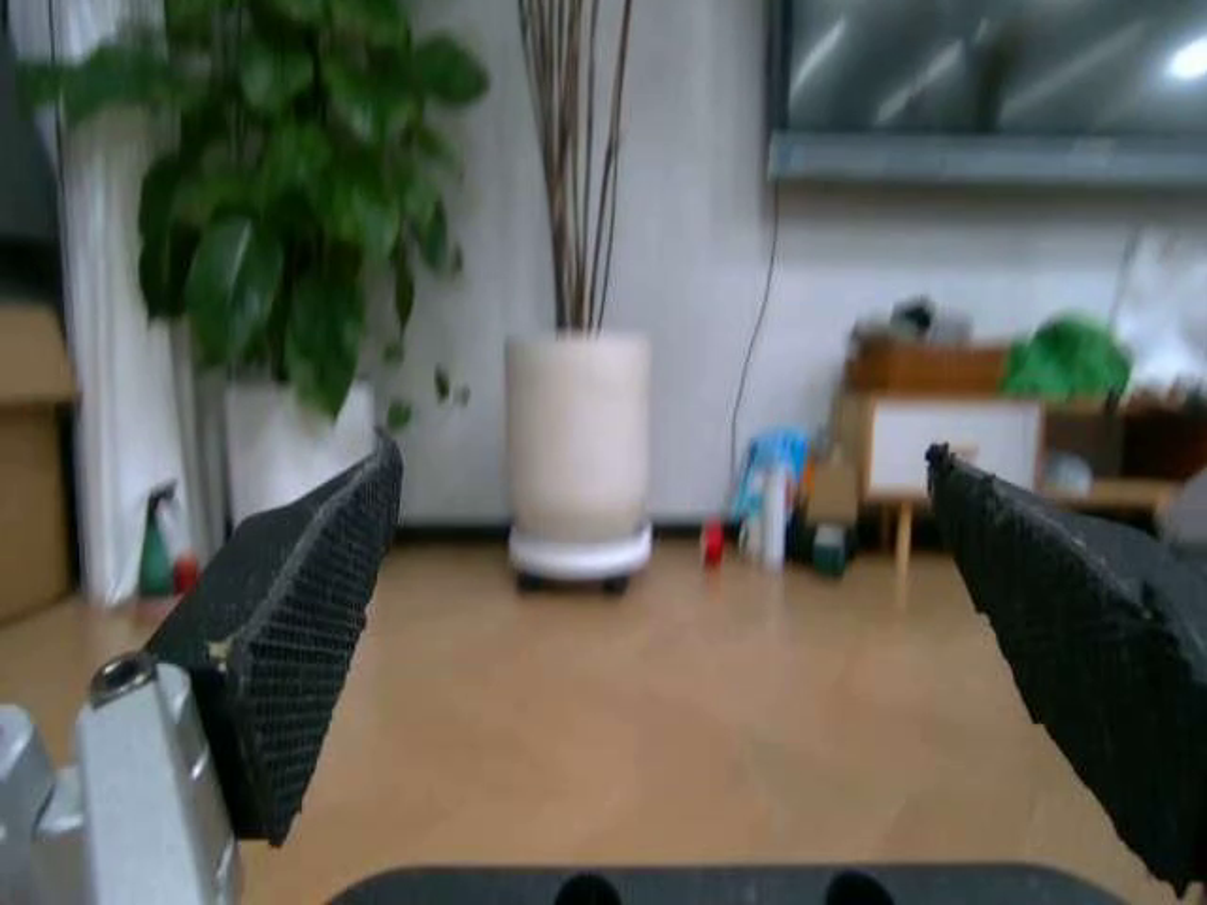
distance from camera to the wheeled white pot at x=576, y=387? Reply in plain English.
The z-distance from the camera to the wheeled white pot at x=576, y=387 is 152.4 centimeters.
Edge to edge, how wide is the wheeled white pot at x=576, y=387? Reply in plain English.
In reality, the wheeled white pot at x=576, y=387 is 36.5 centimeters wide.
